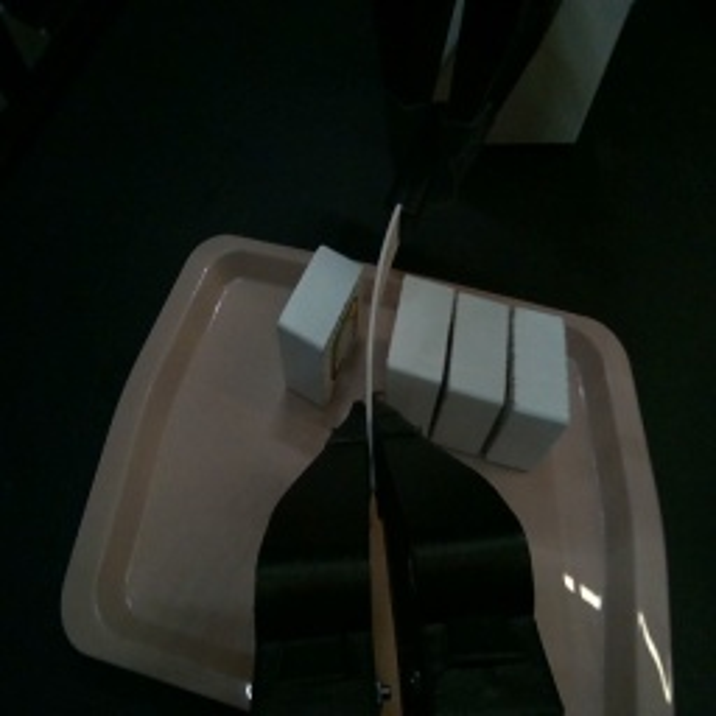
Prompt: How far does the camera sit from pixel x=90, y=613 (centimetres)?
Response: 16.3 centimetres.

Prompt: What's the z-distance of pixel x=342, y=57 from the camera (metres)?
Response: 0.322 metres.

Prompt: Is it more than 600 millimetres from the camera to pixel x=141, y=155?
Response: Nope.

